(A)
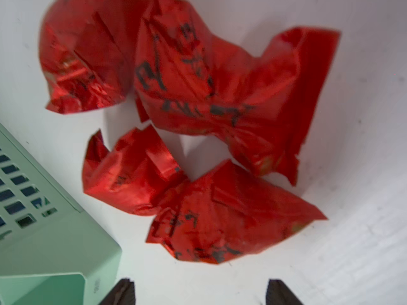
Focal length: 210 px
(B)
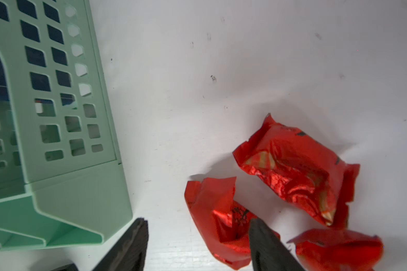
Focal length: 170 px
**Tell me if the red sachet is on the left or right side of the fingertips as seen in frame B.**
Right.

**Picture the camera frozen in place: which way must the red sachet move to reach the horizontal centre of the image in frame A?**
Right.

